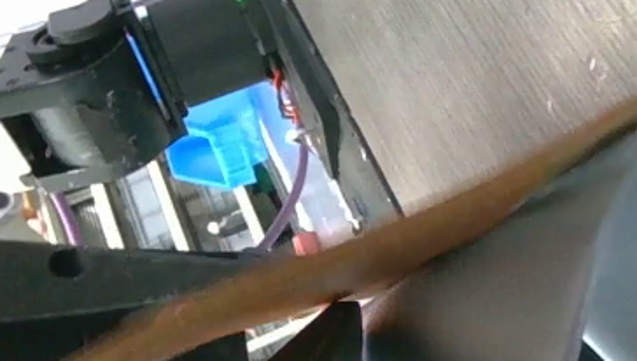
Prompt: How far away does the surface at (478, 55) sit from the point where this was shot in centimeters? Round it. Return JSON.
Response: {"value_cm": 17}

Prompt: Q: distance between the grey sheet near (508, 323) and the surface at (532, 83) in centimeters? Round it. Return JSON.
Response: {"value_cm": 6}

Prompt: I'm checking: the grey sheet near (508, 323) further than 20 cm from the camera? Return JSON.
Response: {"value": false}

Prompt: Tell which is farther away: the surface at (559, 114) or the surface at (541, 254). Return JSON.
Response: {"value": "surface at (559, 114)"}

Prompt: how far away is the surface at (559, 114) from the surface at (28, 253)
Use centimeters. Round it. Return JSON.
Response: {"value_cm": 13}

Prompt: Is it more than 10 cm from the camera to the surface at (532, 83)? Return JSON.
Response: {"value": true}

Prompt: what depth is the surface at (28, 253) at
Use centimeters. Round it. Return JSON.
Response: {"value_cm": 19}

Prompt: Work out how far the surface at (7, 263) is from the camera's viewpoint. Use centimeters. Round it. Return JSON.
Response: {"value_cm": 19}

